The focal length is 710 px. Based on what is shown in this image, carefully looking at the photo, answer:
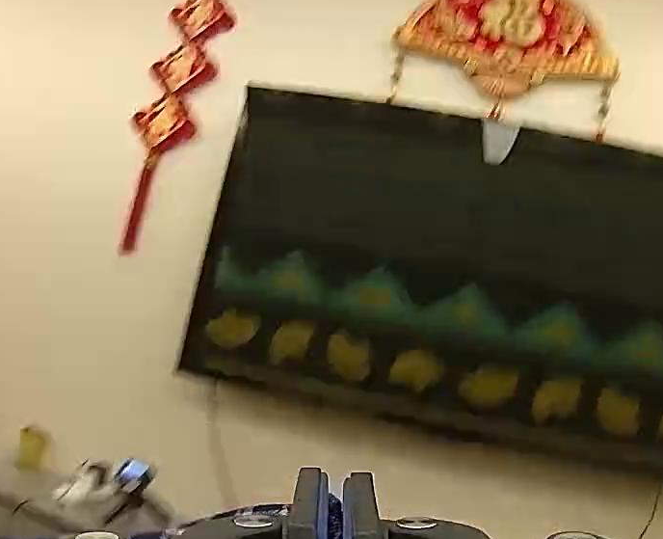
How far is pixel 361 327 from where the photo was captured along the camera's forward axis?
5.911 ft

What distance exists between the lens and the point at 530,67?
193.6cm

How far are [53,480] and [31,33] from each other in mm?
1535

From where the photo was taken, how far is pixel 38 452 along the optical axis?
1984mm

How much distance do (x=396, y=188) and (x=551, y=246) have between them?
1.377ft

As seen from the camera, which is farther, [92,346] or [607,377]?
[92,346]

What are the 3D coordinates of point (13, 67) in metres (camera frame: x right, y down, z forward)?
(-1.115, -0.724, 2.320)

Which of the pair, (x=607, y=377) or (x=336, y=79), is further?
(x=336, y=79)

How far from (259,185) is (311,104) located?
26.5cm

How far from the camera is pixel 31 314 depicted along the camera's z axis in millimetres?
2104

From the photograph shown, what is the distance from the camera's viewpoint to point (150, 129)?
2141 millimetres

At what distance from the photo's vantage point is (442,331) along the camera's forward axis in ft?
5.772

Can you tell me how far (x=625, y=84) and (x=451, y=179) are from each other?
596mm

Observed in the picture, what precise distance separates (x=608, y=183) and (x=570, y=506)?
823mm

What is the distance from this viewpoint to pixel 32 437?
1.980 metres

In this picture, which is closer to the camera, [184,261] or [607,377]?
[607,377]

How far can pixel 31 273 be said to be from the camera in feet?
6.992

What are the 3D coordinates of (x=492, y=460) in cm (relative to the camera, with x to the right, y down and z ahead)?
(40.8, 47.7, 175.5)

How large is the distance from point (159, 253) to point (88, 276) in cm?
24.3

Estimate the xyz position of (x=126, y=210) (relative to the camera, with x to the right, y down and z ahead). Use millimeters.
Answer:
(-608, -180, 2101)

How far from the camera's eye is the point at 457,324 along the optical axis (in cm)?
175.6
